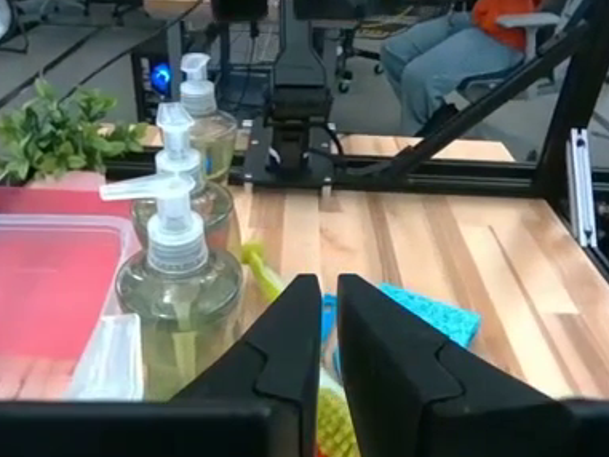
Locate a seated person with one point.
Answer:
(489,15)

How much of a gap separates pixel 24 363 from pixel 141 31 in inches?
144.59

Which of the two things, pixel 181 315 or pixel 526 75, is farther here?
pixel 526 75

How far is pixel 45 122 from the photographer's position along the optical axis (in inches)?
20.77

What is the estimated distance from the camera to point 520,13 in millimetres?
1715

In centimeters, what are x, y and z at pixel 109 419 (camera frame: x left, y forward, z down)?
(1.3, 3.5, 1.3)

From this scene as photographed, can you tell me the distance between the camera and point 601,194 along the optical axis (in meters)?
0.677

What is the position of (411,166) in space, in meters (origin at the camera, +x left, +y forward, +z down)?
(-0.136, 0.669, -0.079)

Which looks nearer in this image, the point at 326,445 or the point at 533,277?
the point at 326,445

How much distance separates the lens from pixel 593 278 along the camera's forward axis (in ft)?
1.831

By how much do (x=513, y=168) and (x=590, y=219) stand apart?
128 millimetres

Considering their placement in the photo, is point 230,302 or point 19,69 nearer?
point 230,302

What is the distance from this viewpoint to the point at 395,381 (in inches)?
2.69

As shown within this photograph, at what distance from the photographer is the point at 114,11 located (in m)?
3.520

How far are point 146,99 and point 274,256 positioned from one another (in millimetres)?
1927

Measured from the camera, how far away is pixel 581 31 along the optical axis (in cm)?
56.6

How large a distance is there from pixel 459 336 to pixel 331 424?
5.63 inches

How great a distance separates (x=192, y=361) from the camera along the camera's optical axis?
239mm
